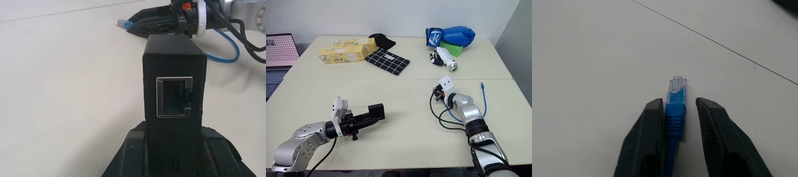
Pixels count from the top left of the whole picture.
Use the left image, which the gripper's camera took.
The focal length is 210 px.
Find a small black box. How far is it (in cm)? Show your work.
Pixel: (174, 112)
Edges: (145, 113), (202, 113)
Span in the image = 202 - 145 = 57 px
Real span ≈ 2.0 cm
Depth = focal length * real span / span in the image = 210 * 2.0 / 57 = 7.4 cm
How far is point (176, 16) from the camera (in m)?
0.290
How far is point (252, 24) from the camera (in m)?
0.289
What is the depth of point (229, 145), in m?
0.075
